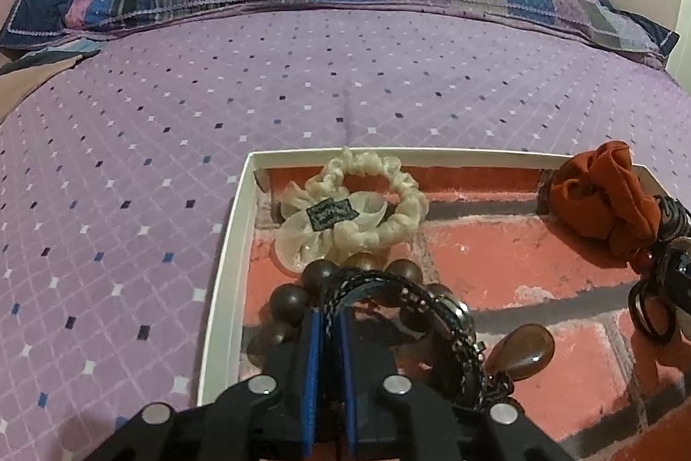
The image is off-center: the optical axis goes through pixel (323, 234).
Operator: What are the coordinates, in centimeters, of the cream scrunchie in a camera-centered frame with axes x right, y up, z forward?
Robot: (-1.4, -1.0, 17.8)
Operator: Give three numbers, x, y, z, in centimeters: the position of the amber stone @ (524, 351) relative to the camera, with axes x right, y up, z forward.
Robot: (9.1, -5.7, 13.3)
